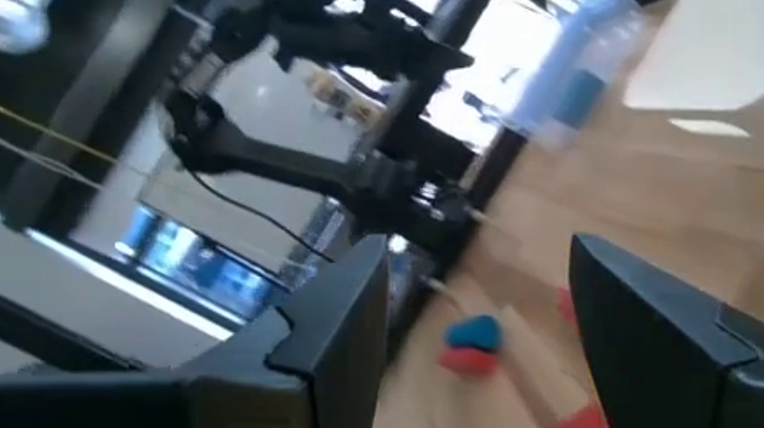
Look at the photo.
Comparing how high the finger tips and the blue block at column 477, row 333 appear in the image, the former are higher.
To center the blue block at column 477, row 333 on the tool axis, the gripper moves 31mm right and 277mm down.
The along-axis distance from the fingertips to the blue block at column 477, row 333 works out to 336mm.
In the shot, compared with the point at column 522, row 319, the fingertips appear higher.
